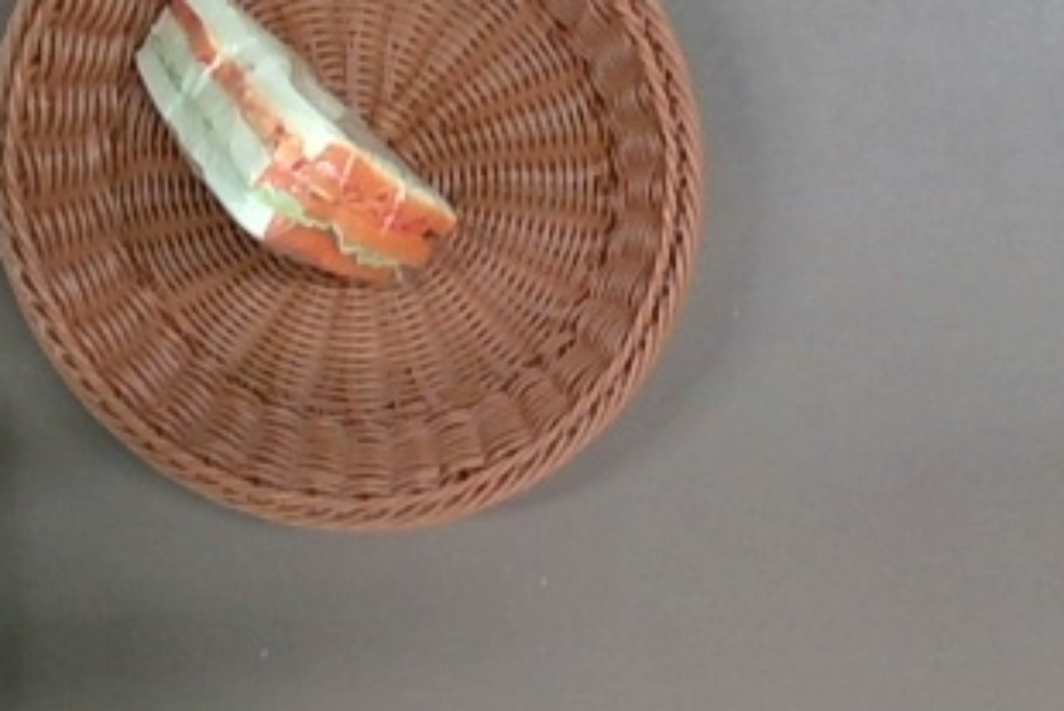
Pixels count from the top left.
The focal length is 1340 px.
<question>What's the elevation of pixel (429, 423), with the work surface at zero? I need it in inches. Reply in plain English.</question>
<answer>It's 0.7 inches up.</answer>
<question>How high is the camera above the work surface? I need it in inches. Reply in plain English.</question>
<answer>It's 24.3 inches up.</answer>
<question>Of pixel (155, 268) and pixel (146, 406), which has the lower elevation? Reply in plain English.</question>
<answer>It's pixel (155, 268).</answer>
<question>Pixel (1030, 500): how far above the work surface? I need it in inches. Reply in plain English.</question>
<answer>It's 0.0 inches up.</answer>
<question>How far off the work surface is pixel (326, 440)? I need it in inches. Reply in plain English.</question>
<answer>Its height is 0.9 inches.</answer>
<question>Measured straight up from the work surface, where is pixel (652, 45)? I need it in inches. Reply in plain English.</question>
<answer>It's 2.0 inches up.</answer>
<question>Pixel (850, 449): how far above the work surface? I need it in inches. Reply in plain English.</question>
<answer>It's 0.0 inches up.</answer>
